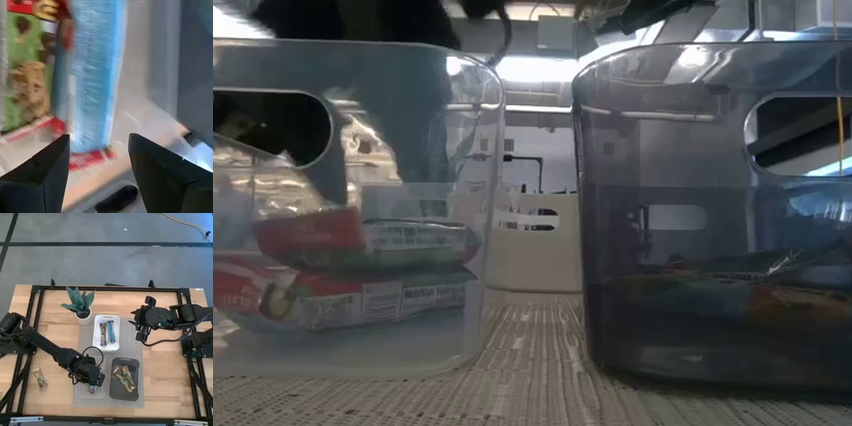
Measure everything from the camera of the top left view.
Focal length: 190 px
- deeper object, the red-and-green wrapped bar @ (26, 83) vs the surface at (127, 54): The surface at (127, 54)
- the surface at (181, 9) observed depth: 16.9 centimeters
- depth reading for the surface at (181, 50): 19.6 centimeters
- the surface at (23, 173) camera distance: 5.9 centimeters
